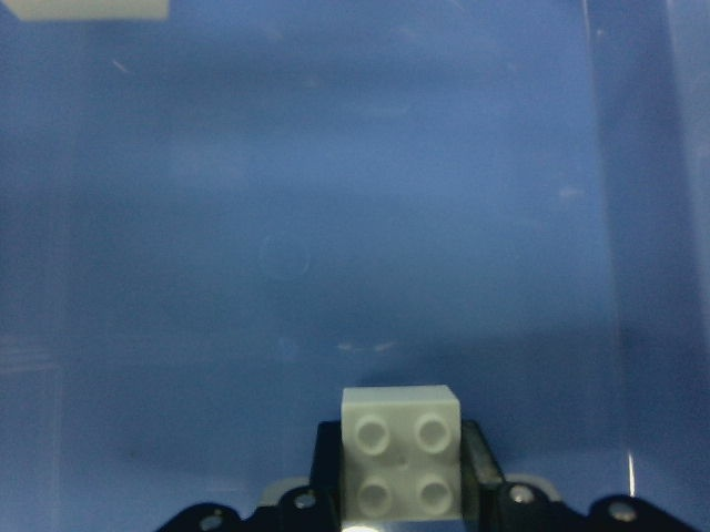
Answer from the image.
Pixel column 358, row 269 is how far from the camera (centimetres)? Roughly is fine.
about 17 centimetres
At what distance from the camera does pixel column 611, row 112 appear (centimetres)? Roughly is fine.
about 18 centimetres
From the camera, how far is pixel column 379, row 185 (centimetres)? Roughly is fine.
about 17 centimetres
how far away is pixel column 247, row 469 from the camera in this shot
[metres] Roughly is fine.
about 0.16 metres
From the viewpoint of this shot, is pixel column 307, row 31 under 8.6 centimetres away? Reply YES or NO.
NO
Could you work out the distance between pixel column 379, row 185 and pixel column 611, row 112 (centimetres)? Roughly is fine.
about 8 centimetres
